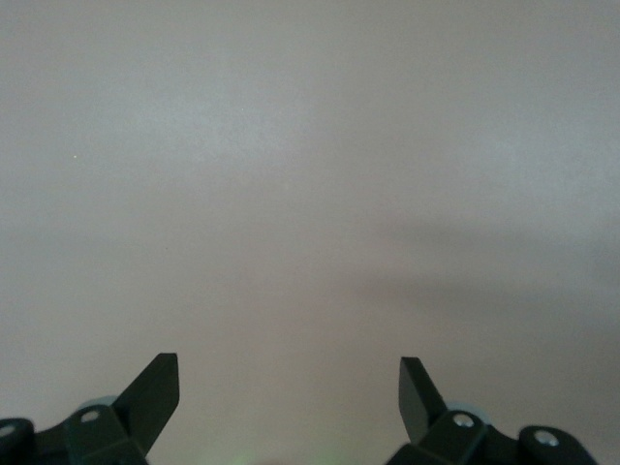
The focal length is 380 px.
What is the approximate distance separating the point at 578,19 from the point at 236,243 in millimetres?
609

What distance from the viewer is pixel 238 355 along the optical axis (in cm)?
64.3

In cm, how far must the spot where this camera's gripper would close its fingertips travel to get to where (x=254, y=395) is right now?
54.1

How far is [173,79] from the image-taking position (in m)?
0.581

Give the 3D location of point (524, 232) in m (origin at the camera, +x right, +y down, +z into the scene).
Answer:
(0.334, -0.007, 0.589)

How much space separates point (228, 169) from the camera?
0.597m

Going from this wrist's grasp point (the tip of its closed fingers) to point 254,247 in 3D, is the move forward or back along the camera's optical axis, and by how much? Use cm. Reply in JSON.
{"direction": "forward", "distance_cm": 45.0}

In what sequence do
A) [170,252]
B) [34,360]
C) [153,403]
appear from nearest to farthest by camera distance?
[153,403] < [170,252] < [34,360]

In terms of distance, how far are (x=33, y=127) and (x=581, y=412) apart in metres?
1.020

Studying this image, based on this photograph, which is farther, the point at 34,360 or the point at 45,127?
the point at 34,360

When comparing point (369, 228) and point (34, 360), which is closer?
point (369, 228)

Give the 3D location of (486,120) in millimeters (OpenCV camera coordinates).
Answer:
(264, -177, 568)

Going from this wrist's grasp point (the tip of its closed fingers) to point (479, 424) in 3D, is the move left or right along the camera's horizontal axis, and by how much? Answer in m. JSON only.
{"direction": "right", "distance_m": 0.056}

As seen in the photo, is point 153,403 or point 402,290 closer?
point 153,403

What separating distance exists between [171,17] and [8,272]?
20.00 inches

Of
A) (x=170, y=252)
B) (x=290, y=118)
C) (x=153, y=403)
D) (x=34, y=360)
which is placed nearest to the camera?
(x=153, y=403)

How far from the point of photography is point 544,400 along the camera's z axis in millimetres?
626

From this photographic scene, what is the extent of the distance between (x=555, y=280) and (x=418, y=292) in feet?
0.716

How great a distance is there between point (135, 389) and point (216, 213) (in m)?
0.504

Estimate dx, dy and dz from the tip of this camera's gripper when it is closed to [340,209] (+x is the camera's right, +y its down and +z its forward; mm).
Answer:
(54, -105, 434)

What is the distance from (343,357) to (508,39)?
55.7cm

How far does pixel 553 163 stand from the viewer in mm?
572

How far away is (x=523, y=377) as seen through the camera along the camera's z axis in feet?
2.043

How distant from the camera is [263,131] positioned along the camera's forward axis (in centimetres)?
58.6

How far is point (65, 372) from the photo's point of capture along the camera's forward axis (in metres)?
0.664

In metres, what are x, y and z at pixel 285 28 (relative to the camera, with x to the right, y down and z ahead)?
(-0.042, -0.313, 0.562)

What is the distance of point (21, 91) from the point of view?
595mm
